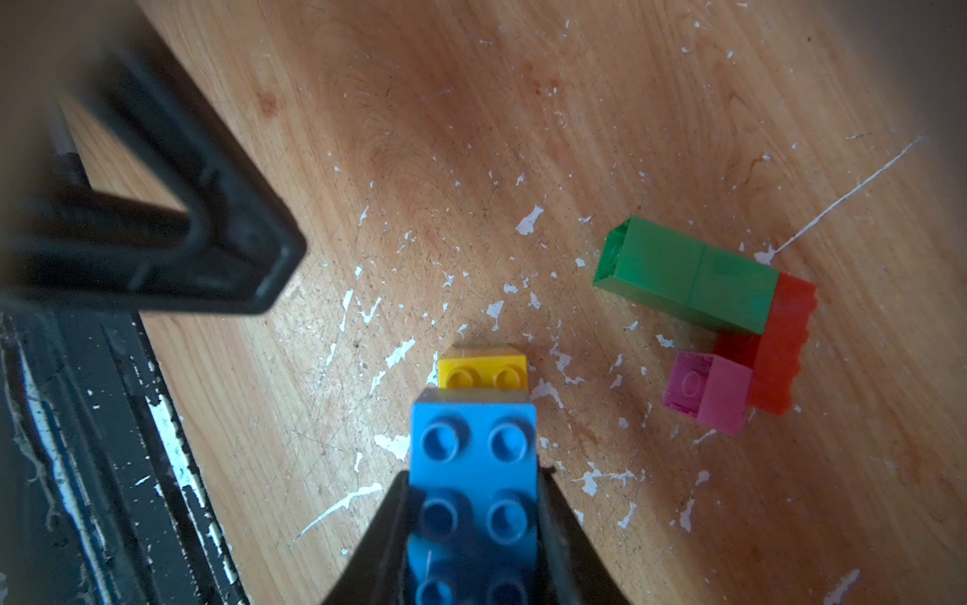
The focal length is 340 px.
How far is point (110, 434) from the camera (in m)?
0.191
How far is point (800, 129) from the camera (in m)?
0.205
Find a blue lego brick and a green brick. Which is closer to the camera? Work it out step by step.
Blue lego brick: at (471, 545), depth ≈ 8.0 cm
Green brick: at (733, 288), depth ≈ 16.7 cm
Depths: 8.0 < 16.7
Answer: blue lego brick
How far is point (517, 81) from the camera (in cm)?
20.7
